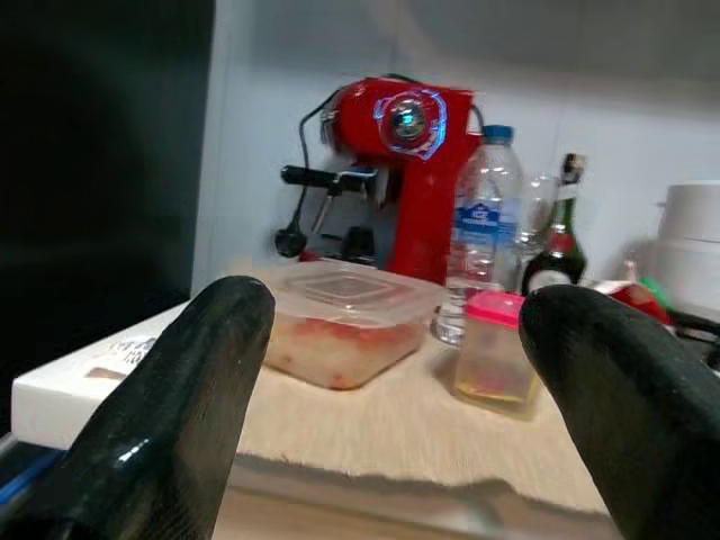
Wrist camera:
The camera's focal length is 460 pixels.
camera to point 313,388 distance pls
1. 35.9 inches
2. 61.3 inches
3. 12.3 inches
4. 21.0 inches
Answer: 3. 12.3 inches
Tell me the distance from the viewpoint to point 44,386.
1. 10.4 inches
2. 5.3 inches
Answer: 1. 10.4 inches
Relative to the camera, is point 317,478 farther off than the food container at 343,320?
1. Yes
2. No
Answer: 2. No
distance from point 245,167 to the food container at 343,320?
1. 48.9 inches
2. 23.9 inches
3. 100.1 inches
Answer: 2. 23.9 inches
Find the distance between point 630,81 and the camera.
1. 69.7 inches
2. 148.4 inches
3. 32.8 inches
4. 15.4 inches
Answer: 3. 32.8 inches
What distance separates point 215,461 from the camera?
1. 18.8 inches
2. 9.9 inches
3. 5.2 inches
4. 2.8 inches
Answer: 4. 2.8 inches
Depth of point 245,167 from the viewer?
1. 21.8 inches
2. 32.7 inches
Answer: 2. 32.7 inches
From point 215,461, how far is point 44,386?
1. 21.4 inches
2. 45.8 inches
3. 10.0 inches
4. 98.2 inches
Answer: 3. 10.0 inches
